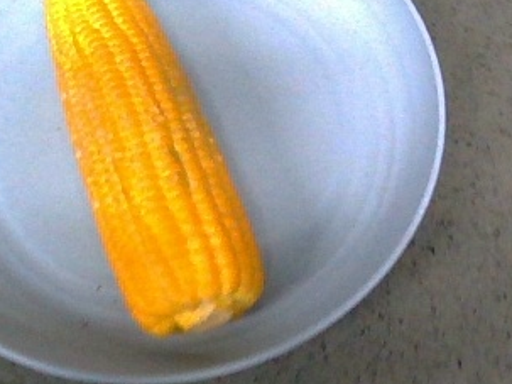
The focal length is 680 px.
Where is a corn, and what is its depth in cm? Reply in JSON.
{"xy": [174, 230], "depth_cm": 22.4}
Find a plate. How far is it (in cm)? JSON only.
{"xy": [303, 44], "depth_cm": 29.7}
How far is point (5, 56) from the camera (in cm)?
29.0
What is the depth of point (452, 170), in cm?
28.7
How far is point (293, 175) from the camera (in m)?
0.276
